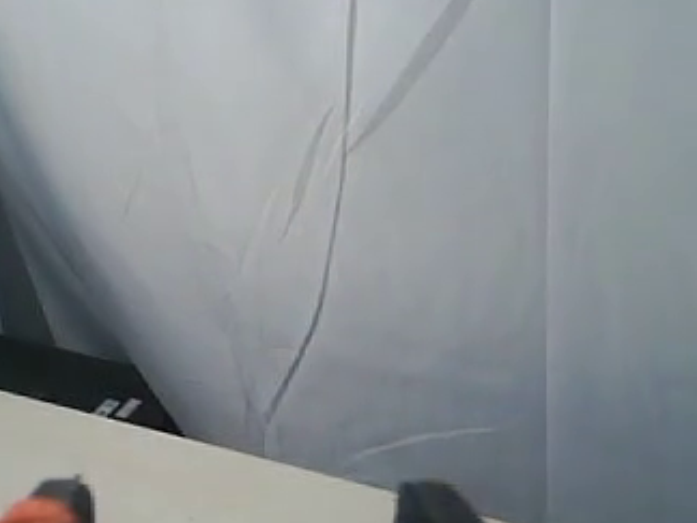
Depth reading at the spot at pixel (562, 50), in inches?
25.8 inches.

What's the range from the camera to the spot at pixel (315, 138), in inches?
29.8 inches.

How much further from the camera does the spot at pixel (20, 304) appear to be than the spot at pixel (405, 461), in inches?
14.8 inches.

